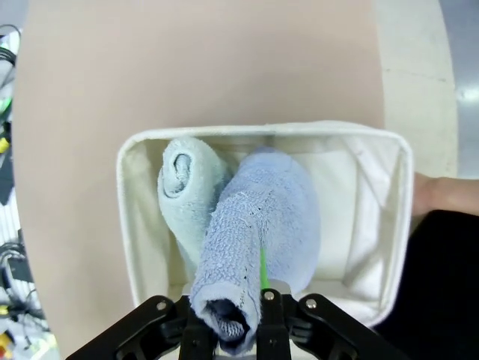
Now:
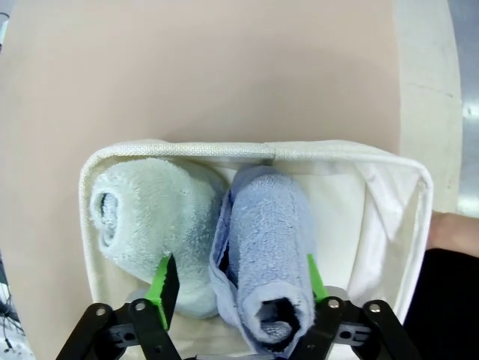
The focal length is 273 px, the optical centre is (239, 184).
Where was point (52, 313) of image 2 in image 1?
[76, 301]
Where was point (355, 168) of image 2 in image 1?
[345, 144]
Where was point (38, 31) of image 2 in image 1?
[53, 40]
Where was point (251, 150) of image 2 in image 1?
[257, 129]
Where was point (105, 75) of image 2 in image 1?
[121, 77]
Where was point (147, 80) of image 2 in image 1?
[160, 80]
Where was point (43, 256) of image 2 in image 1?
[68, 245]
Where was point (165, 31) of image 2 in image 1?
[172, 36]
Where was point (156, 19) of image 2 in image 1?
[164, 25]
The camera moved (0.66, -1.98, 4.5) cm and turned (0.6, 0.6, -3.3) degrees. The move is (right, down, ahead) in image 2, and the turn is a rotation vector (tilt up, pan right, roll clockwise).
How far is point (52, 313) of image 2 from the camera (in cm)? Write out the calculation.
In image 1: (76, 301)
Lens distortion: too large to triangulate
Depth ≈ 33.3 cm
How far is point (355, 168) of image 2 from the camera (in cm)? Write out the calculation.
In image 1: (345, 144)
Lens distortion: too large to triangulate
Depth ≈ 28.6 cm
